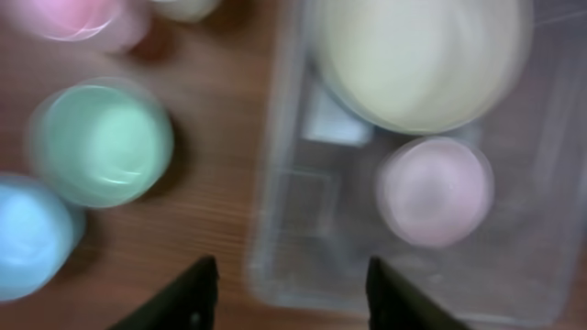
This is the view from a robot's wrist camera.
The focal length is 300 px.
The camera's distance to the blue bowl at 27,234 comes out to 338 millimeters.
The arm brings its fingertips to the pink cup by translating the gripper 202 millimeters to the left, 78 millimeters up and 227 millimeters forward.
The left/right displacement of the green bowl at 101,142 relative to the tool tip is 216 millimeters to the left.
From the hand camera's perspective, the cream bowl at 422,60 is offset from the gripper centerline by 33 millimeters up.
